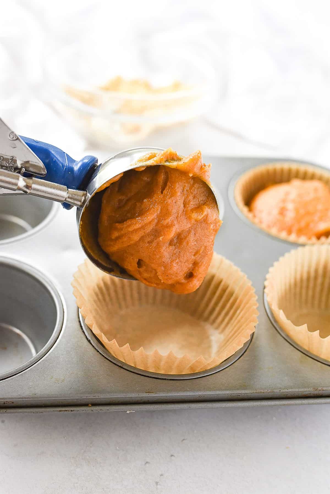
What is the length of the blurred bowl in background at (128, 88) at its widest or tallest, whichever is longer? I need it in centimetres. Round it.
10
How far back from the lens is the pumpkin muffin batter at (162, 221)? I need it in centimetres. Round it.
26
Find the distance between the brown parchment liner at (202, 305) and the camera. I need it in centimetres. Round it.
32
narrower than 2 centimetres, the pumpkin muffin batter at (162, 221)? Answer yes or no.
no
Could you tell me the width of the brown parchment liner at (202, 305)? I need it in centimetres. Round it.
8
